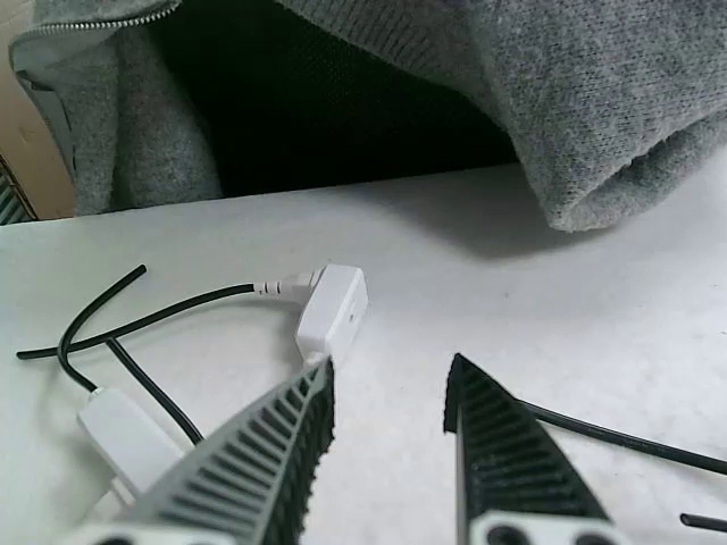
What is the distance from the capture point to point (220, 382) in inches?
9.54

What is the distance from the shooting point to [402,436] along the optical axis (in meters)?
0.211

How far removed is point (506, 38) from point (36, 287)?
29.3cm

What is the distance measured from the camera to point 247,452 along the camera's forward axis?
0.096 m

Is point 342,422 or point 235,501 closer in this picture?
point 235,501

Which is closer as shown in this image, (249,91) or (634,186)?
(634,186)

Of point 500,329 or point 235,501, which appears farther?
point 500,329

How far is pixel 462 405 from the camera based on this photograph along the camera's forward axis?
0.368 feet

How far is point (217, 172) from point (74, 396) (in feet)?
0.671

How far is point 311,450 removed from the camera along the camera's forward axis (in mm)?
109

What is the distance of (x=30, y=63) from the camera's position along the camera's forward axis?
279mm

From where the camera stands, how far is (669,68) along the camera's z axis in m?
0.223

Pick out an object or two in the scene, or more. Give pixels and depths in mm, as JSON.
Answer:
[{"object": "socket", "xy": [331, 307], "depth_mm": 235}]

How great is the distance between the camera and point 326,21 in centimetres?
29.9

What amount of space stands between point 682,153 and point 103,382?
30.7cm

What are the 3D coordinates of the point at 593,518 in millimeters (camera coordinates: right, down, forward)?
(37, 38, 79)

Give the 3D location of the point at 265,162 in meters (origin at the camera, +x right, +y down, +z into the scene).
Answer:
(-0.072, -0.083, 0.408)

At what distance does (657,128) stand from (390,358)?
158mm
